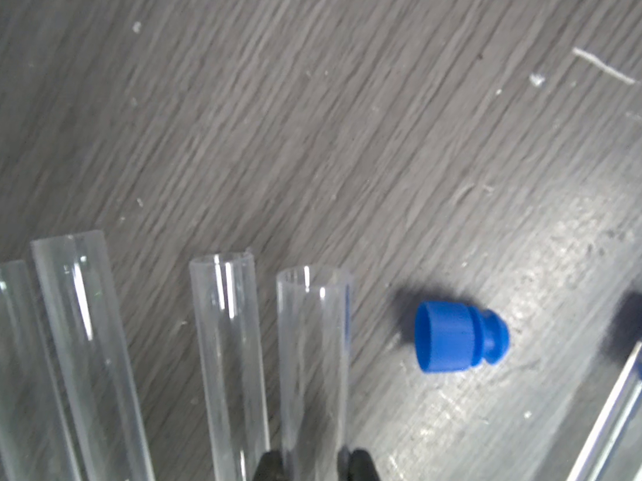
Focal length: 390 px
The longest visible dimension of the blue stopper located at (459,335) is 2.1 cm.
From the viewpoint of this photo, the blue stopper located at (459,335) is 9.1 cm away.
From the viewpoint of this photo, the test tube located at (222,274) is 10.3 cm away.
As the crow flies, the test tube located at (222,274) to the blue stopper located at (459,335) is 6.0 cm.
